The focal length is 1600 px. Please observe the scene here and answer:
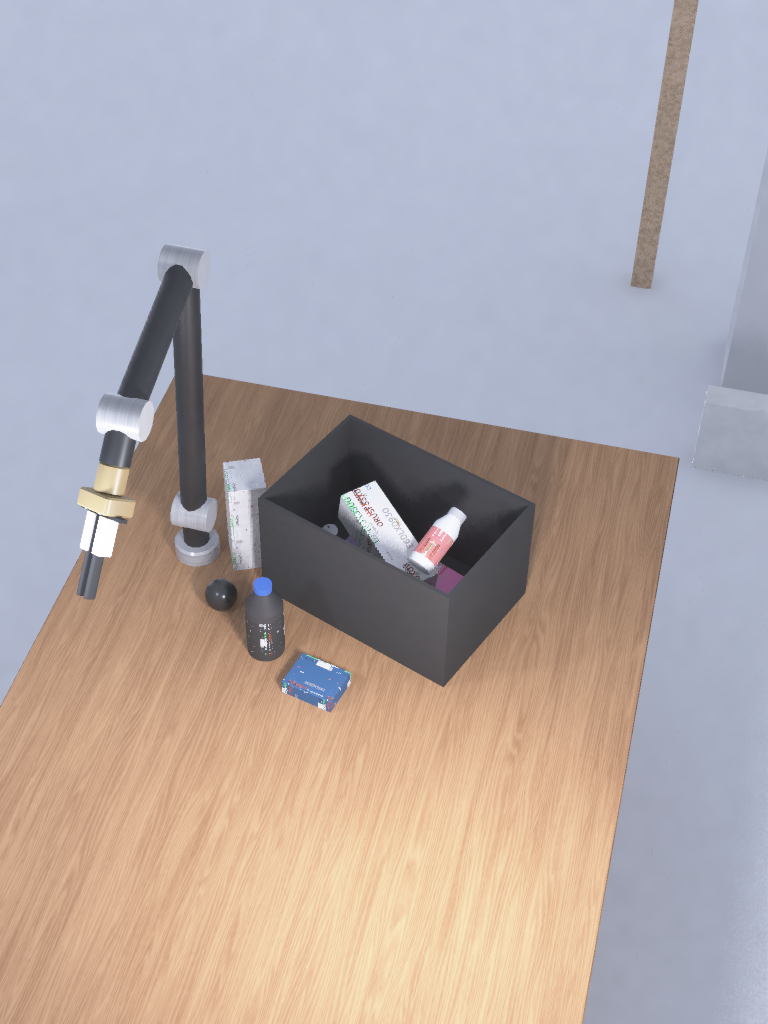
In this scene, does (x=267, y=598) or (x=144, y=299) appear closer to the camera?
(x=267, y=598)

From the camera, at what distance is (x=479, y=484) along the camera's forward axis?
2.696m

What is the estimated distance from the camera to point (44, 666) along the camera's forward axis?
267.4 cm

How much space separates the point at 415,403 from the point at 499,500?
4.997 ft

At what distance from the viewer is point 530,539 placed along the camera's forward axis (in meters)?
2.707

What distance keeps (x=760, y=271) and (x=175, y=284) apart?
186.2cm

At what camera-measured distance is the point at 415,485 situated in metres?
2.800

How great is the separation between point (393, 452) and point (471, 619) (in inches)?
13.52

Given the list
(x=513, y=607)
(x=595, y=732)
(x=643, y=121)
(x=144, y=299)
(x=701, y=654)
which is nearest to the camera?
(x=595, y=732)

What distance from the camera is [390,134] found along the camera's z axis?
200.80 inches

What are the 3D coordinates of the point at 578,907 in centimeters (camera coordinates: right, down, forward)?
(28.8, 58.5, 236.7)

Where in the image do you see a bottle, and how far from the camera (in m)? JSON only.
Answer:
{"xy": [264, 622], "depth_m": 2.618}

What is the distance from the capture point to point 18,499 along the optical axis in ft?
12.835

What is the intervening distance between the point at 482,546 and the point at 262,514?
397 millimetres

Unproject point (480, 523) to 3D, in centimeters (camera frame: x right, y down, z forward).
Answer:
(16.6, 2.0, 275.5)

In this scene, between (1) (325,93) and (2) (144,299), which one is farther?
(1) (325,93)

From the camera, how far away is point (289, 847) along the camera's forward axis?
2.432m

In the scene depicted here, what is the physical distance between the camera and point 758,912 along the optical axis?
3134 millimetres
